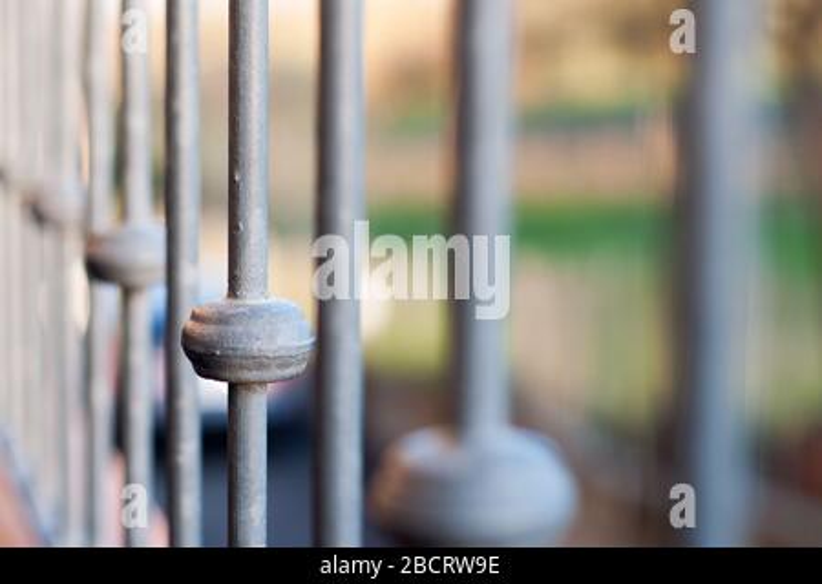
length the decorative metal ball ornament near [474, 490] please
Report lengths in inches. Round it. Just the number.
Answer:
2
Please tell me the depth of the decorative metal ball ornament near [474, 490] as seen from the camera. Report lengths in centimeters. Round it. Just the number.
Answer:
46
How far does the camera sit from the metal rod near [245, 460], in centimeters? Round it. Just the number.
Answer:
53
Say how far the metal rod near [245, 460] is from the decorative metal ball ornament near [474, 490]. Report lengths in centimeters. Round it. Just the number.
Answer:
9
